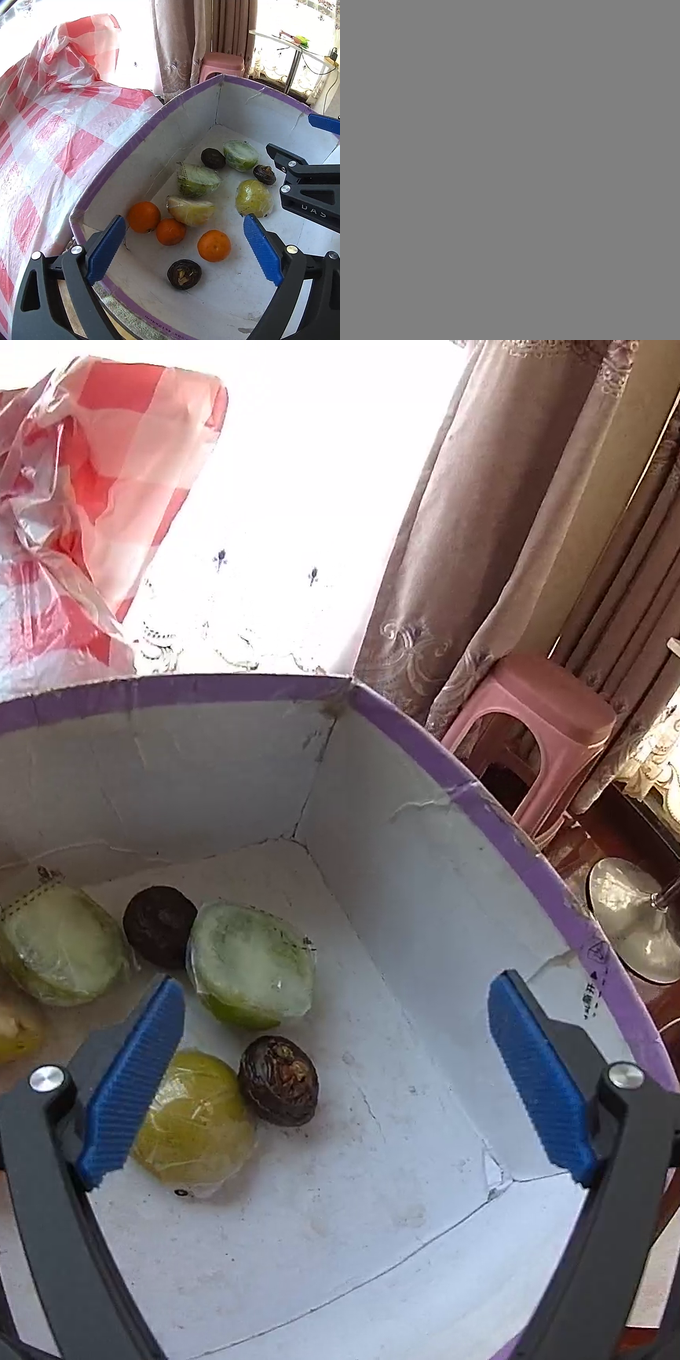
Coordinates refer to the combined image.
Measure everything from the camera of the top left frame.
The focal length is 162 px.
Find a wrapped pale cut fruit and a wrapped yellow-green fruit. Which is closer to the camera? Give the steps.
Wrapped pale cut fruit: pixel (190, 210), depth ≈ 18.3 cm
Wrapped yellow-green fruit: pixel (254, 198), depth ≈ 21.0 cm
Depths: 18.3 < 21.0
Closer: wrapped pale cut fruit
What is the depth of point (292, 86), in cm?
119.6
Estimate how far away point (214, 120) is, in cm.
31.3
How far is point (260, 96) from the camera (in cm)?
23.0
